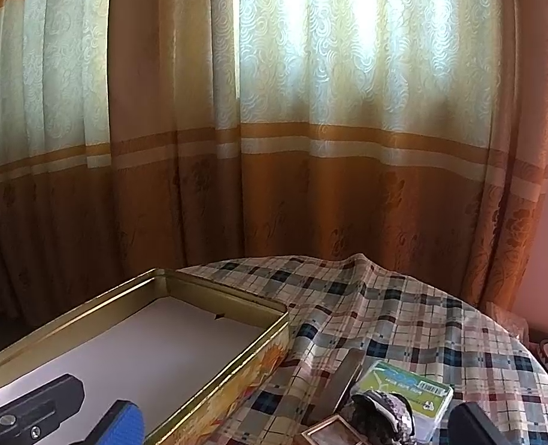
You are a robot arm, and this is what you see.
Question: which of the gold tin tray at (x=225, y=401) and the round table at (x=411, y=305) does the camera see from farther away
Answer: The round table

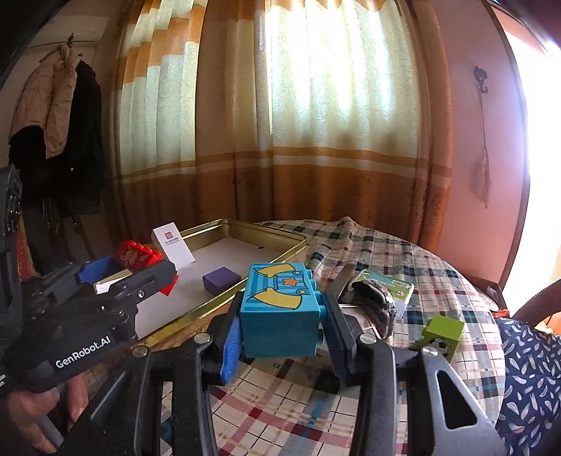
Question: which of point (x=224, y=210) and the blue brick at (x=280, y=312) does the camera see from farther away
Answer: Point (x=224, y=210)

